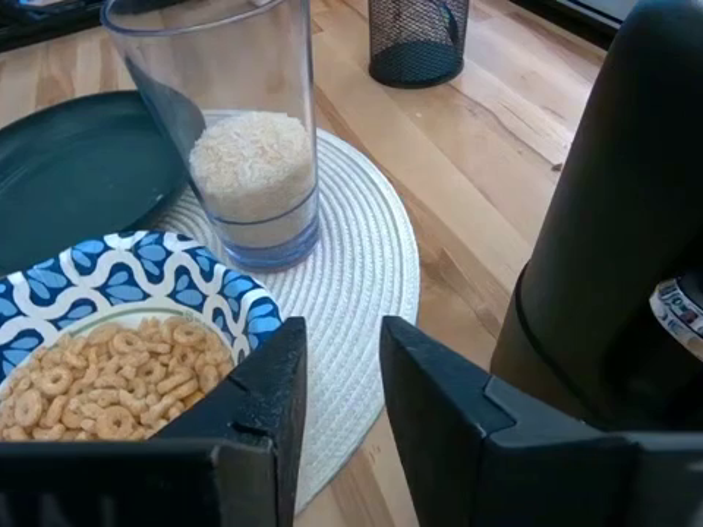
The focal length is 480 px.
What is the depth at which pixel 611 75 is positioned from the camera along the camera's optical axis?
0.117 metres

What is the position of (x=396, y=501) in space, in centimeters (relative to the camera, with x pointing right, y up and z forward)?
(1.8, -9.5, 19.2)

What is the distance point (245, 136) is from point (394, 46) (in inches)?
9.15

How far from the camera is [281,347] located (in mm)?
87

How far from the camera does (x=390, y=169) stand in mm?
336

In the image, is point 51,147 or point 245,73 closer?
point 245,73

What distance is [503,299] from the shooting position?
25.6 centimetres

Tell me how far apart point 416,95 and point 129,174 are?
0.235 metres

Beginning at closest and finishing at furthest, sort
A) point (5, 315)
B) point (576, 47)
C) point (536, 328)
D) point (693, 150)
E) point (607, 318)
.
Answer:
point (693, 150) < point (607, 318) < point (536, 328) < point (5, 315) < point (576, 47)

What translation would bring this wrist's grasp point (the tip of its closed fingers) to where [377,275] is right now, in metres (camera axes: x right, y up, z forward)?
(0.012, 0.012, 0.161)

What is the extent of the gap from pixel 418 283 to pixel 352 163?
116 mm

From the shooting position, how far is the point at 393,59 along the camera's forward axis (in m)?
0.394

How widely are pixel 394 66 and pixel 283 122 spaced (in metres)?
0.225

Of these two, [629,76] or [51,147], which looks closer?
[629,76]

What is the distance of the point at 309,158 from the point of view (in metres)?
0.239

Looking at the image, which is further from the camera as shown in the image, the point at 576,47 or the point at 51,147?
the point at 576,47

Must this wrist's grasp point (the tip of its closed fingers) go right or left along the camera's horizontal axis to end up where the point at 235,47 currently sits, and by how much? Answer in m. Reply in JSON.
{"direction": "left", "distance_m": 0.044}

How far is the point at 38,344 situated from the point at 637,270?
0.874 feet

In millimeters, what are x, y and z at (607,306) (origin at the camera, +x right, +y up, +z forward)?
(68, -12, 133)

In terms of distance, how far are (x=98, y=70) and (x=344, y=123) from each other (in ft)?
1.022

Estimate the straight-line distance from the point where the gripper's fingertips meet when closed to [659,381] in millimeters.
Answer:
78

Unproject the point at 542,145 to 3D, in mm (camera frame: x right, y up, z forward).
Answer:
(130, 81, 338)

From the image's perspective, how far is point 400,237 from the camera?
0.289m

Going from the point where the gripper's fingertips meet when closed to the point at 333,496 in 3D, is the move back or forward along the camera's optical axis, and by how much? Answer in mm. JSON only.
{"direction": "forward", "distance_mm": 85}

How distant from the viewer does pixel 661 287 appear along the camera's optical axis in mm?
114

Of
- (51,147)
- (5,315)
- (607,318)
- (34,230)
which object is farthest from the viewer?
(51,147)

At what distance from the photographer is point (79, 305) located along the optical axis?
0.247 m
